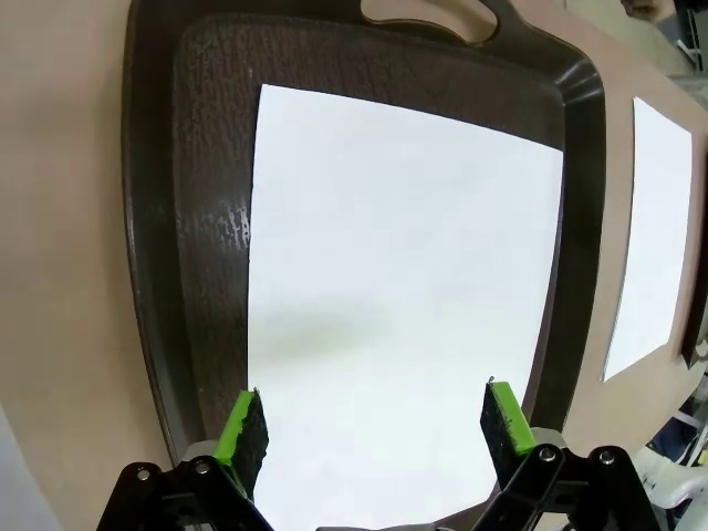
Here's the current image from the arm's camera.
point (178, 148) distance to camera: 6.0in
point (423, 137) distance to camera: 7.9in
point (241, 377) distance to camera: 7.4in
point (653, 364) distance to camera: 17.7in
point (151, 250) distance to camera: 5.9in
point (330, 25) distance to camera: 6.6in
